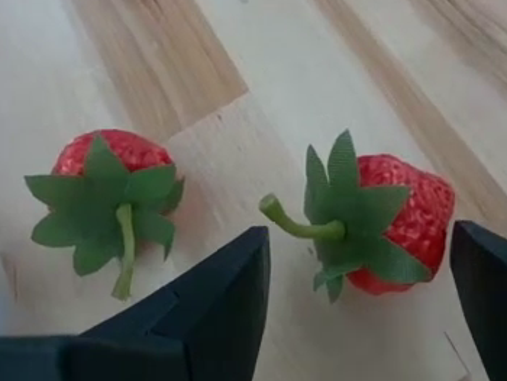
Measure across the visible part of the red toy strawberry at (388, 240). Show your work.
True span ~ 3.3 cm
Endpoints: (304, 197), (438, 266)
Apparent span = sqrt((438 - 304)**2 + (266 - 197)**2) = 151 px
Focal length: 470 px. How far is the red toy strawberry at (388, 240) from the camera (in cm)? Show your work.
Depth = focal length * true span / apparent span = 470 * 3.3 / 151 = 10.3 cm
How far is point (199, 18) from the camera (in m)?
0.163
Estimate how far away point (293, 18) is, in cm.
15.7
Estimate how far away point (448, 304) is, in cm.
11.6
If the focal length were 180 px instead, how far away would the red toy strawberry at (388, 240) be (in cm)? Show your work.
Depth = focal length * true span / apparent span = 180 * 3.3 / 151 = 3.9 cm
